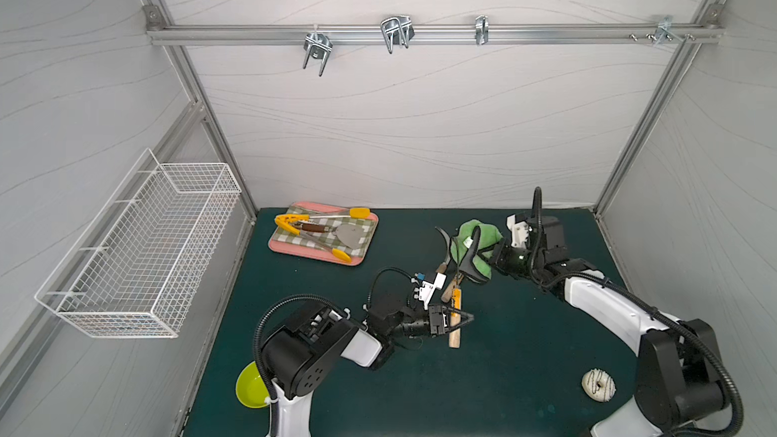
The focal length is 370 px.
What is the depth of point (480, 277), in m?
0.864
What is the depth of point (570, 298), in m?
0.639
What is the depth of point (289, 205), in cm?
123.1
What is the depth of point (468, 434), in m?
0.800
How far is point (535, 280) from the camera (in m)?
0.702
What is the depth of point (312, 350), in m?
0.525
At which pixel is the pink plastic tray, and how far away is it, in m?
(328, 253), 1.107 m
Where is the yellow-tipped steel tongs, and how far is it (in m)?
(287, 221), 1.162 m
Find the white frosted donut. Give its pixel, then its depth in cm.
(596, 383), 84.6 cm
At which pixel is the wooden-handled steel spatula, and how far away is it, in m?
(348, 235), 1.150 m
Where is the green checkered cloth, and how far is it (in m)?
(325, 230), 1.150 m
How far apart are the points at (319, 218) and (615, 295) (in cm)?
90.3
